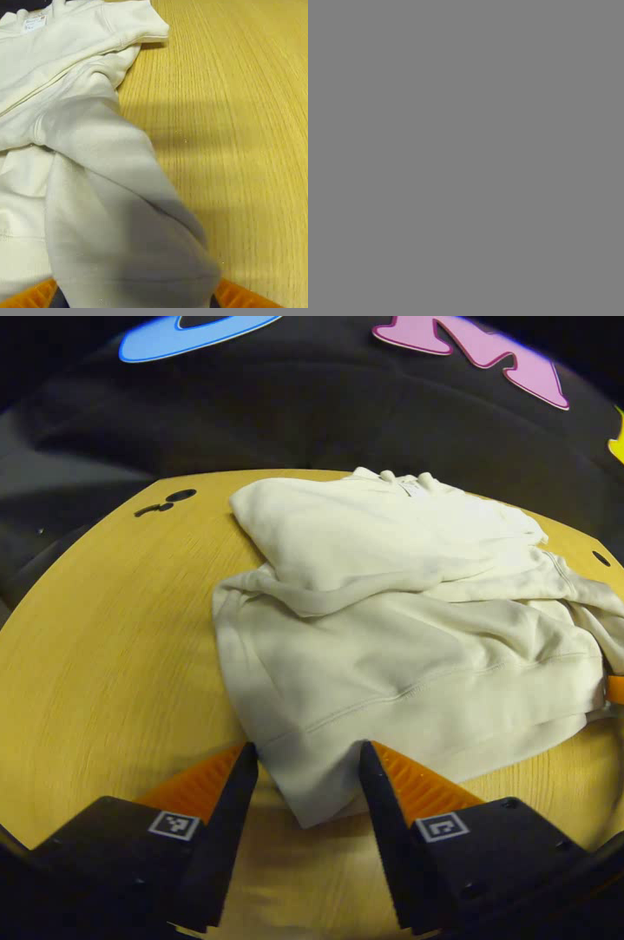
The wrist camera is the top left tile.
<question>What's the distance from my viewpoint to point 72,235? Use a full sentence.</question>
<answer>The z-distance from the camera to point 72,235 is 12.3 cm.</answer>
<question>Is the camera closer to point 10,30 than to point 218,102? (yes/no)</question>
<answer>No</answer>
<question>What is the direct line distance between point 10,30 and point 2,80? Use a full sentence.</question>
<answer>The segment joining point 10,30 and point 2,80 has a length of 16.4 cm.</answer>
<question>How much distance separates the camera from point 6,29? Use a full sentence.</question>
<answer>The distance between the lens and point 6,29 is 36.1 cm.</answer>
<question>Estimate the true distance between point 218,102 and point 258,147. Use a full sentence.</question>
<answer>The 3D distance between point 218,102 and point 258,147 comes to 5.9 cm.</answer>
<question>I'd like the distance from the camera to point 2,80. Use a full sentence.</question>
<answer>Measured from the camera, point 2,80 is 26.8 cm away.</answer>
